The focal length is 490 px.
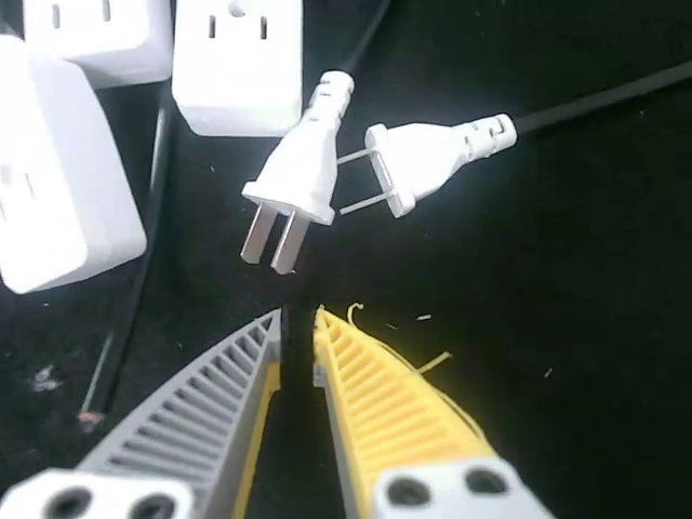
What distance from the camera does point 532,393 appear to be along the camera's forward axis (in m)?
0.136

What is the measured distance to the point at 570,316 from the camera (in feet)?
0.453

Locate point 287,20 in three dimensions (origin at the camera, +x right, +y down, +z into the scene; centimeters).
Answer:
(-1.1, -5.4, 11.6)

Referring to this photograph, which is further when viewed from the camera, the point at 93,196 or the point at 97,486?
the point at 93,196

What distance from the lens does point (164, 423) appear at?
0.289ft

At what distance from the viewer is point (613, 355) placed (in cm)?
13.7

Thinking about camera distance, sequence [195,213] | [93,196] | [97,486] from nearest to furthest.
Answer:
[97,486], [93,196], [195,213]

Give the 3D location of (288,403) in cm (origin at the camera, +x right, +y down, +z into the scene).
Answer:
(-1.2, 4.1, 13.3)

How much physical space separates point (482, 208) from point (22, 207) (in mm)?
115

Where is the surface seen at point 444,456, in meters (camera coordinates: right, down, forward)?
(0.019, 0.034, 0.083)

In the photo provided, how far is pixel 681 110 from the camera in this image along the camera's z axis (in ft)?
0.470

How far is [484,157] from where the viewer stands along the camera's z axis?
0.454ft

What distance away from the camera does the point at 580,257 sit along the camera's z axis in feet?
0.457

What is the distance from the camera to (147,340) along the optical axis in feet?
0.431

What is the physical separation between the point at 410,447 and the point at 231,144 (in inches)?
3.60

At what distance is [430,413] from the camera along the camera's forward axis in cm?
9.2

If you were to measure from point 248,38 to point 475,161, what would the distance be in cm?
7.0

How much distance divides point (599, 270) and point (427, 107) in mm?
67

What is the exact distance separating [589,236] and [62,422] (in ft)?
0.500

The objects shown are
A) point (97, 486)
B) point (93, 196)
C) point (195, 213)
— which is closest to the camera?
point (97, 486)

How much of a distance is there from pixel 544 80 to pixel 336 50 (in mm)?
60

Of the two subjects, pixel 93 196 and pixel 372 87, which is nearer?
pixel 93 196
